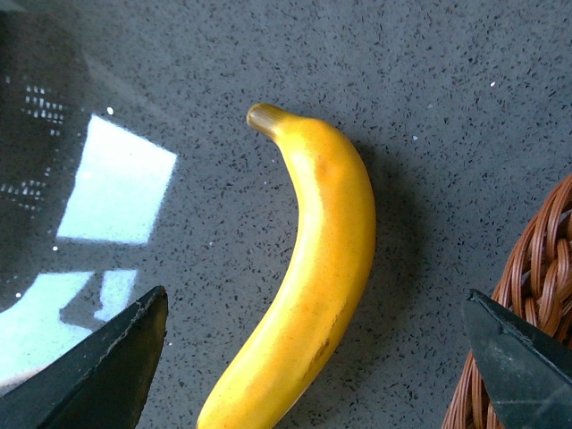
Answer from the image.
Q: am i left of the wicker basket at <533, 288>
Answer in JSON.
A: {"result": true}
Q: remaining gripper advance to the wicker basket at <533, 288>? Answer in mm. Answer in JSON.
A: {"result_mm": 16}
